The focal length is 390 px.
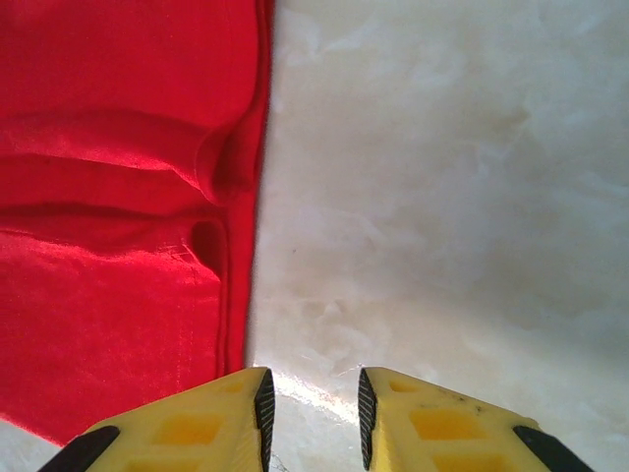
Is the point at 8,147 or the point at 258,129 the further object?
the point at 8,147

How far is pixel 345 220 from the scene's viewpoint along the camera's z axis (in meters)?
0.14

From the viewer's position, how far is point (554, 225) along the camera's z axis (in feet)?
0.38

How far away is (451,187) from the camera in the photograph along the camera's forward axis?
4.97 inches

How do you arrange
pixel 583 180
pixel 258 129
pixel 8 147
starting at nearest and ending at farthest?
pixel 583 180 → pixel 258 129 → pixel 8 147

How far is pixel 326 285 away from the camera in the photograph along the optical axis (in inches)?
5.74

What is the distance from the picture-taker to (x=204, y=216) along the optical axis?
0.16 meters

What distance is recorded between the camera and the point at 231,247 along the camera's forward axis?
0.16m

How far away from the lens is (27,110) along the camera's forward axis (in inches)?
8.05

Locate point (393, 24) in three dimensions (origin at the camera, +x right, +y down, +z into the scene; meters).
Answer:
(0.027, -0.074, 0.132)

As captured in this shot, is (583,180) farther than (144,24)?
No

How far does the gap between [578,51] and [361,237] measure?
0.280 feet

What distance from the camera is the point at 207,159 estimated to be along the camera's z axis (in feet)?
0.51

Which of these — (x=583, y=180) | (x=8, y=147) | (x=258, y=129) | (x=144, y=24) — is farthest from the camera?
(x=8, y=147)

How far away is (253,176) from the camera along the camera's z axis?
15.4 cm

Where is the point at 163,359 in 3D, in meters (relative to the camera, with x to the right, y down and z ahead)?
(-0.071, 0.056, 0.180)

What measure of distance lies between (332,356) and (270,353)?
0.03 m

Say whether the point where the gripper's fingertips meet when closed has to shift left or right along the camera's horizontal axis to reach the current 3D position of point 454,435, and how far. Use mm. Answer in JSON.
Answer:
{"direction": "right", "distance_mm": 24}

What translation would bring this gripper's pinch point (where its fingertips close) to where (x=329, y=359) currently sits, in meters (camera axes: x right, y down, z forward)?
(0.005, 0.010, 0.053)

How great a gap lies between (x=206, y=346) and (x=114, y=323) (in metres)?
0.06

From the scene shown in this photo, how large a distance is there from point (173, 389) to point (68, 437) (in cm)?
8.6

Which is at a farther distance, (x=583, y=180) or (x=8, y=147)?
(x=8, y=147)

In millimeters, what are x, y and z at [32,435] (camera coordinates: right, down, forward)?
(-168, 116, 228)

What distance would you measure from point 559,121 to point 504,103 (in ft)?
0.05

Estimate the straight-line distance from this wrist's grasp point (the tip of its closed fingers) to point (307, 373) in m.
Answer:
0.06

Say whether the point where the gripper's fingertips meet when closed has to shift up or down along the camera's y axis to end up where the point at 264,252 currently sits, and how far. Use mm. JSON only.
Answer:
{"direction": "up", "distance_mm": 30}

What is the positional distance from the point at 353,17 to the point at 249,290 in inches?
4.36
